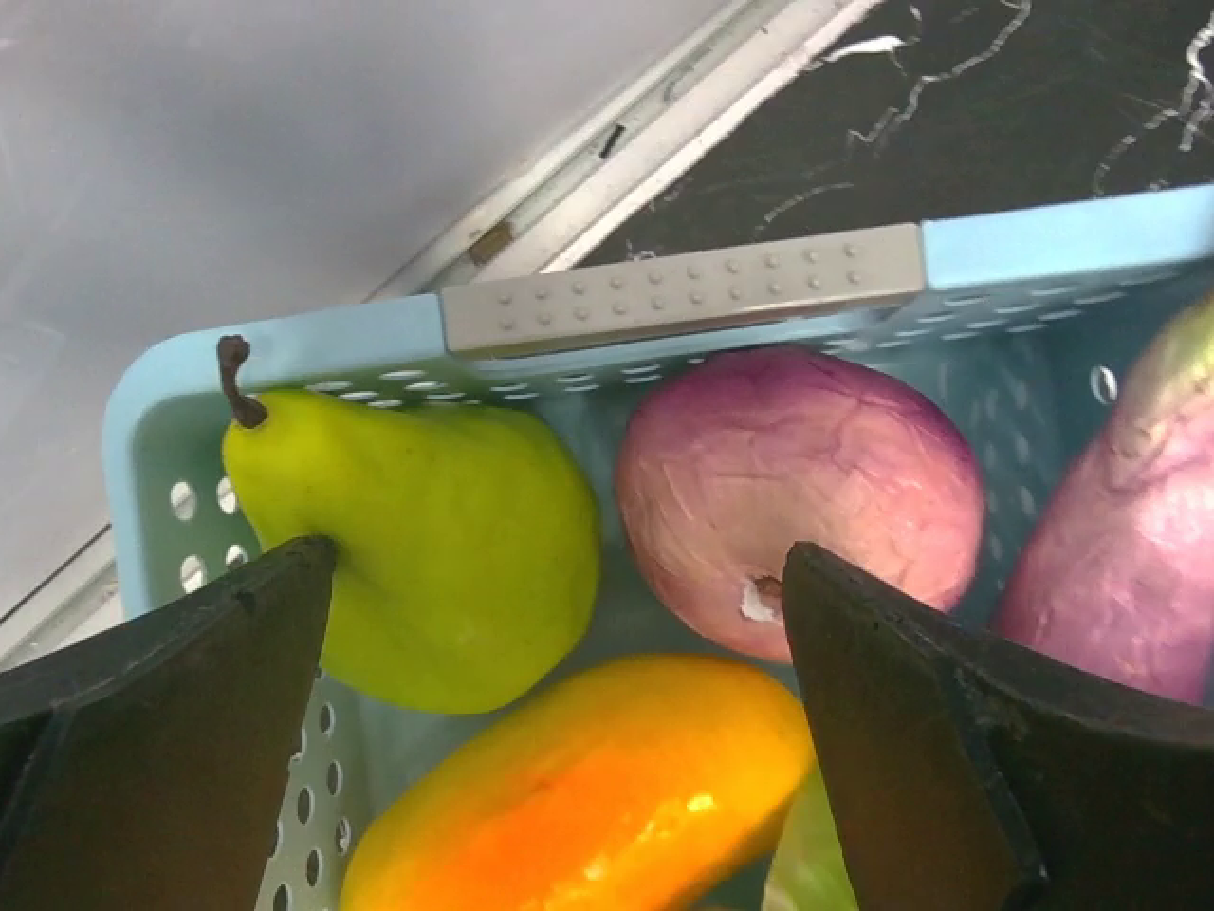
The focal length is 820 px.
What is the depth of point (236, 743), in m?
0.107
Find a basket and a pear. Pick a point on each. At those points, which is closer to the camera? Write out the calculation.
Basket: pixel (1087, 226), depth ≈ 12.8 cm
Pear: pixel (442, 541), depth ≈ 14.9 cm
Depths: 12.8 < 14.9
Answer: basket
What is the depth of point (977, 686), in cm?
8.2
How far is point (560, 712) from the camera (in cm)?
18.4
